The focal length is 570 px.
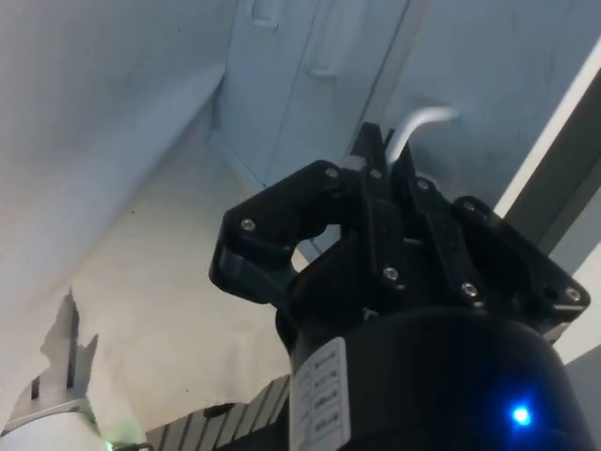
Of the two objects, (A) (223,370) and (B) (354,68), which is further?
(A) (223,370)

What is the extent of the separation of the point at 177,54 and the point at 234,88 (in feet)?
0.184

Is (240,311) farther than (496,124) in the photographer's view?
Yes

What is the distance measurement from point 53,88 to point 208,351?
475 millimetres

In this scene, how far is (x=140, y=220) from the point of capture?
1.883 feet

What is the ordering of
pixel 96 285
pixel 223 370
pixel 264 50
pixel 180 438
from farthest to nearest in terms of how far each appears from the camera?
pixel 180 438 > pixel 223 370 > pixel 96 285 > pixel 264 50

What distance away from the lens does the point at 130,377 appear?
75.0cm

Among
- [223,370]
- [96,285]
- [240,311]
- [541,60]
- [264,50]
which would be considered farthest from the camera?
[223,370]

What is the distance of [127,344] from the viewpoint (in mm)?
697

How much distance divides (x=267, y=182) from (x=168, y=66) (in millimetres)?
125

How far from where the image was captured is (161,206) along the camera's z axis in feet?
1.889

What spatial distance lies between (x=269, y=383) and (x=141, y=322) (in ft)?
1.280

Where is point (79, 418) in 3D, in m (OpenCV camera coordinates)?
(-0.273, 0.224, 0.706)

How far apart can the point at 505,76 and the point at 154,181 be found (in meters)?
0.359

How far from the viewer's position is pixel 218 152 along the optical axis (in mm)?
564

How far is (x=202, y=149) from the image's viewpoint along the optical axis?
553 mm

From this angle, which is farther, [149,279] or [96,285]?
[149,279]

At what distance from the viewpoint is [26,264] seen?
0.525 meters

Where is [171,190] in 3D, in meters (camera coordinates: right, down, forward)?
(-0.130, -0.045, 0.569)

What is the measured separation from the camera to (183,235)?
622 millimetres

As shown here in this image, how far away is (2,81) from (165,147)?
0.135m

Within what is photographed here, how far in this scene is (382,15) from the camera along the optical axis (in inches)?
13.85

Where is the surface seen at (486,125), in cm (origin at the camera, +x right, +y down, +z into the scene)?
(9.6, -5.7, 29.8)
